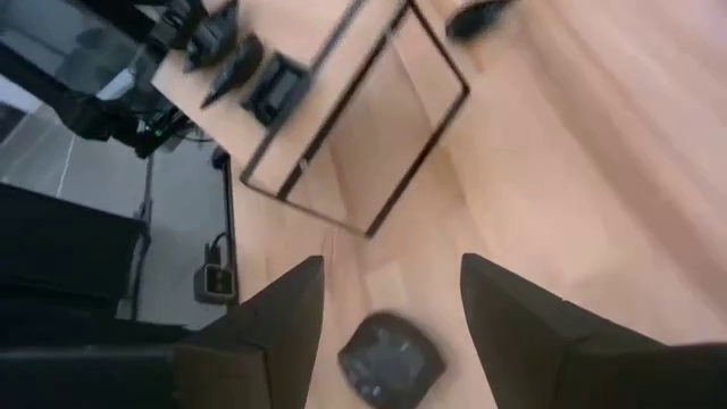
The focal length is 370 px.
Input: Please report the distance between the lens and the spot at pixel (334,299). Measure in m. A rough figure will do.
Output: About 0.41 meters.
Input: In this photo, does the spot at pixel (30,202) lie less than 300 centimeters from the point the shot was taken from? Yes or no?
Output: Yes.
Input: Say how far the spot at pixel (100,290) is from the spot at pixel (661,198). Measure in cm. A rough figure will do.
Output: About 239 centimeters.
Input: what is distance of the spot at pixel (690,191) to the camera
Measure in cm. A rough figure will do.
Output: About 27 centimeters.
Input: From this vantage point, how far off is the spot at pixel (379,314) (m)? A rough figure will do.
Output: About 0.35 meters.
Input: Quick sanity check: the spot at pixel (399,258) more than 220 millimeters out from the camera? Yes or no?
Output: Yes.
